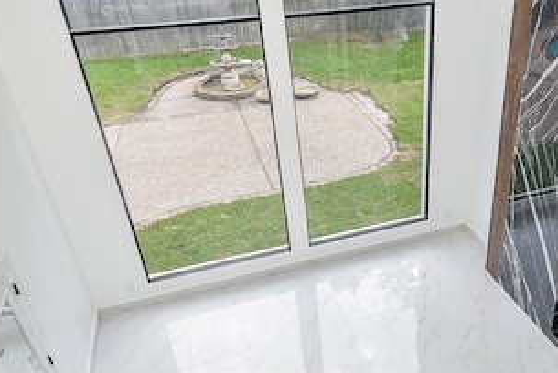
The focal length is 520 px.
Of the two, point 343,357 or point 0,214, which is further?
point 343,357

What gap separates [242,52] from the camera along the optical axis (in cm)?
441

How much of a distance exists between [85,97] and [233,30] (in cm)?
118

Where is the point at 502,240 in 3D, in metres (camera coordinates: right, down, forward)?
(2.01, 0.49, 4.43)

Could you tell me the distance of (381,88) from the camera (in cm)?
534

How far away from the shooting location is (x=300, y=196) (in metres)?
4.89

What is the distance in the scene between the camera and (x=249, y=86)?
459cm

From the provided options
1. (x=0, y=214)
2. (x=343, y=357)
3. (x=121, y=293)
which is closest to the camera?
(x=0, y=214)

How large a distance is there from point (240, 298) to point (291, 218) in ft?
2.87

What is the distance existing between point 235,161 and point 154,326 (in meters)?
1.75

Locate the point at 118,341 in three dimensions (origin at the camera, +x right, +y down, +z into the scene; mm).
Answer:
(-1302, 1308, 4748)

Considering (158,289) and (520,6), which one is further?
(158,289)

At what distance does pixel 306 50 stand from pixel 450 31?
4.19 feet

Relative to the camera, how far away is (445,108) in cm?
473

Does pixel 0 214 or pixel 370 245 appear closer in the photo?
pixel 0 214

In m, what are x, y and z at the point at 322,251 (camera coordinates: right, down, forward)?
(0.47, 0.65, 5.26)

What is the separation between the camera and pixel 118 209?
4645 millimetres

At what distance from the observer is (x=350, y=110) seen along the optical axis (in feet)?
18.1

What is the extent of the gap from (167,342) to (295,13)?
9.52 ft

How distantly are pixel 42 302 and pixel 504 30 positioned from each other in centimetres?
391

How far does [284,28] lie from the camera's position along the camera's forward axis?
4.20m

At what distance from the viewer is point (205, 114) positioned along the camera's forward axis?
209 inches

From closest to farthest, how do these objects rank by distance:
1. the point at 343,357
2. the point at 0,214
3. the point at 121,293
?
the point at 0,214 < the point at 343,357 < the point at 121,293
